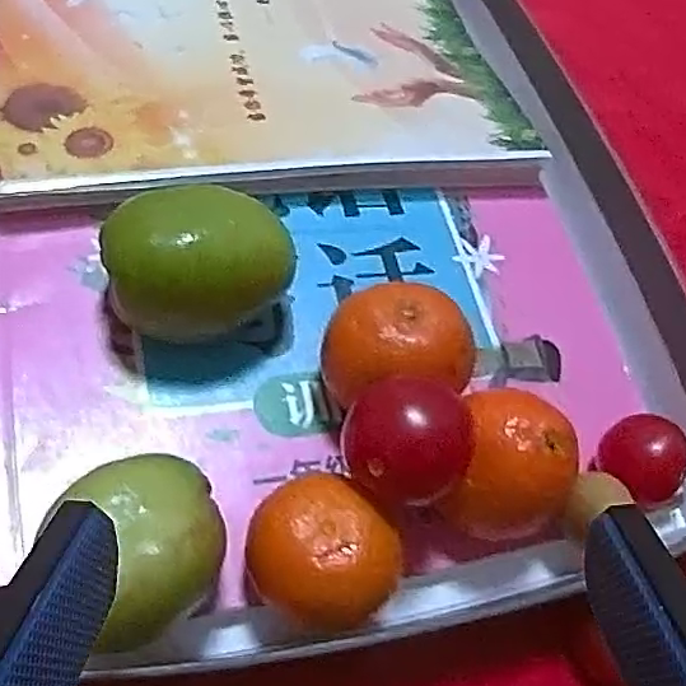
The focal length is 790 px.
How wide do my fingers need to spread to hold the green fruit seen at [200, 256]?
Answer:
5.2 cm
